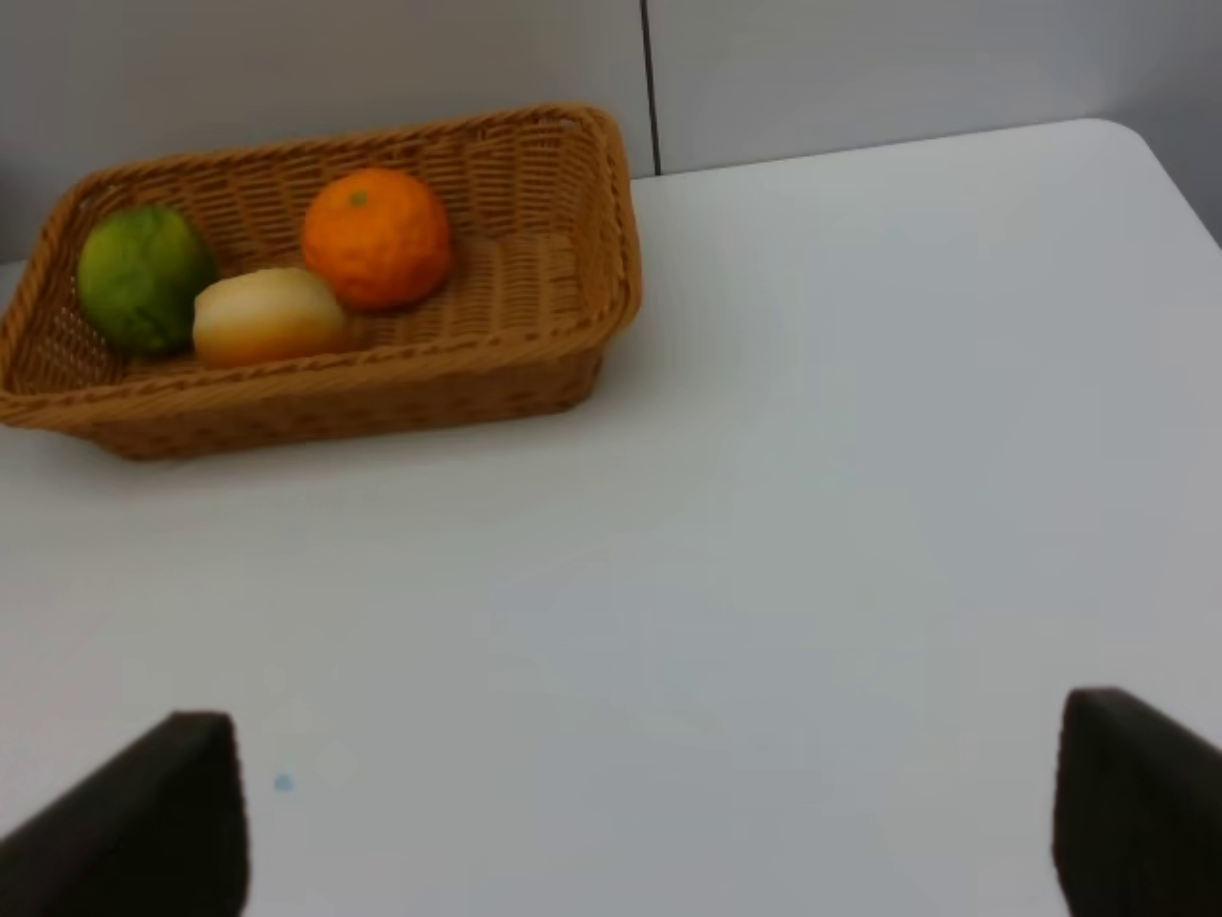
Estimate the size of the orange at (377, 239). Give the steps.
Physical span ≈ 7.2 cm
Edges: (302, 239), (449, 239)
Span in the image = 449 - 302 = 147 px
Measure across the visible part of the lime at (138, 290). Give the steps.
Physical span ≈ 7.4 cm
Edges: (116, 347), (171, 209)
Span in the image = √((171 - 116)² + (347 - 209)²) = 149 px
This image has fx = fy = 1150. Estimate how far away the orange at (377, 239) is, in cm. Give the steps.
Depth = focal length · physical span / span in the image = 1150 · 7.2 / 147 = 56.3 cm
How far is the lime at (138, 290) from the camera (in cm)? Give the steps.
Depth = focal length · physical span / span in the image = 1150 · 7.4 / 149 = 57.1 cm
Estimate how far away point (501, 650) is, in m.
0.46
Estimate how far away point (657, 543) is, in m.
0.49
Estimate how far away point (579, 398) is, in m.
0.54
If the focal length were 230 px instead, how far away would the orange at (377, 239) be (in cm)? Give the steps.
Depth = focal length · physical span / span in the image = 230 · 7.2 / 147 = 11.3 cm
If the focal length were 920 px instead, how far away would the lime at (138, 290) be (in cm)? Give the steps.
Depth = focal length · physical span / span in the image = 920 · 7.4 / 149 = 45.7 cm
